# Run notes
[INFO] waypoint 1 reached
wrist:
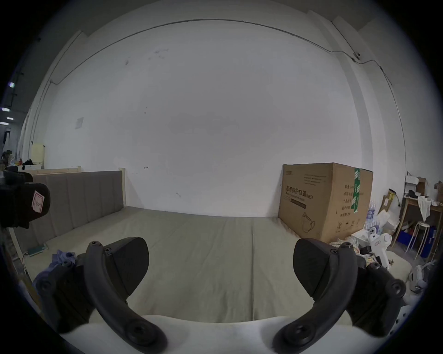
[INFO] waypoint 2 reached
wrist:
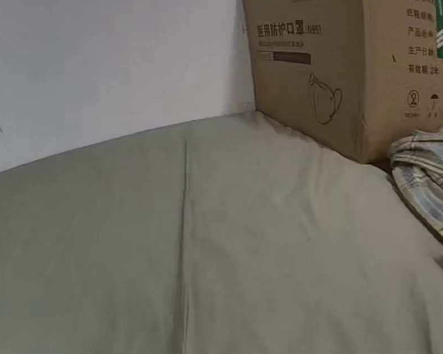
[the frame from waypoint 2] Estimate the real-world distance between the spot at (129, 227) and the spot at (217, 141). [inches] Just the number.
17.3
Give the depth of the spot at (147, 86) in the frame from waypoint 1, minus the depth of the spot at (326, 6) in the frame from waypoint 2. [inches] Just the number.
15.1
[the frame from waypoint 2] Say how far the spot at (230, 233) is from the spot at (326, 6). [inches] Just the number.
22.2
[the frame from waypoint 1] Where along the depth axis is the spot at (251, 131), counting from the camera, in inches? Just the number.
42.4
